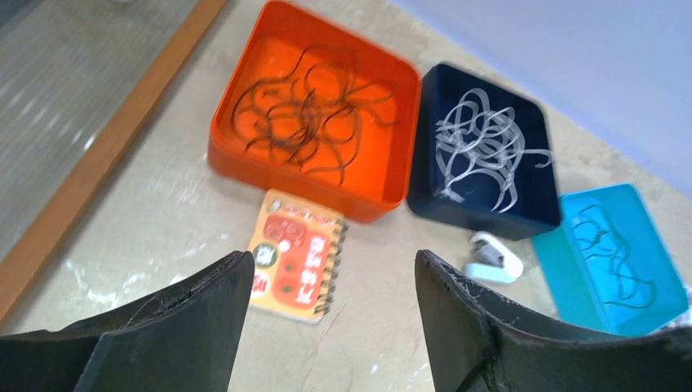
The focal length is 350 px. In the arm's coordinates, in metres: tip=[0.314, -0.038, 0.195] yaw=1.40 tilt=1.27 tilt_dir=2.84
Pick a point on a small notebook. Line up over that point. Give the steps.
Small notebook: at (296, 240)
Spot straight below the gripper: (257, 305)
Offset right in the picture ≈ 0.028 m
Offset up in the picture ≈ 0.059 m
Picture right, in the arm's axes = (cos(yaw), sin(yaw)) = (cos(1.40), sin(1.40)) = (0.170, 0.985)
Picture up, in the arm's axes = (-sin(yaw), cos(yaw)) = (-0.985, 0.170)
Move = offset right × picture right + offset up × picture up = 0.028 × (0.170, 0.985) + 0.059 × (-0.985, 0.170) = (-0.053, 0.038) m
New position = tip + move = (0.314, -0.038) + (-0.053, 0.038) = (0.261, 0.000) m
Distance to move = √((-0.053)² + 0.038²) = 0.065 m
Lined up to begin with (within 0.02 m)? 0.065 ≥ 0.02, so no
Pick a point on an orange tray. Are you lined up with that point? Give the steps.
Orange tray: at (294, 38)
Spot straight below the gripper: (257, 305)
Offset right in the picture ≈ 0.006 m
Offset up in the picture ≈ 0.290 m
Picture right, in the arm's axes = (cos(yaw), sin(yaw)) = (cos(1.40), sin(1.40)) = (0.170, 0.985)
Picture up, in the arm's axes = (-sin(yaw), cos(yaw)) = (-0.985, 0.170)
Move = offset right × picture right + offset up × picture up = 0.006 × (0.170, 0.985) + 0.290 × (-0.985, 0.170) = (-0.285, 0.055) m
New position = tip + move = (0.314, -0.038) + (-0.285, 0.055) = (0.029, 0.017) m
Distance to move = √((-0.285)² + 0.055²) = 0.290 m
Lined up (within 0.02 m)? 0.290 ≥ 0.02, so no
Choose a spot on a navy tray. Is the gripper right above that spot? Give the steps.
Navy tray: at (453, 211)
Spot straight below the gripper: (257, 305)
Offset right in the picture ≈ 0.188 m
Offset up in the picture ≈ 0.102 m
Picture right, in the arm's axes = (cos(yaw), sin(yaw)) = (cos(1.40), sin(1.40)) = (0.170, 0.985)
Picture up, in the arm's axes = (-sin(yaw), cos(yaw)) = (-0.985, 0.170)
Move = offset right × picture right + offset up × picture up = 0.188 × (0.170, 0.985) + 0.102 × (-0.985, 0.170) = (-0.069, 0.203) m
New position = tip + move = (0.314, -0.038) + (-0.069, 0.203) = (0.245, 0.165) m
Distance to move = √((-0.069)² + 0.203²) = 0.214 m
Lined up (within 0.02 m)? 0.214 ≥ 0.02, so no
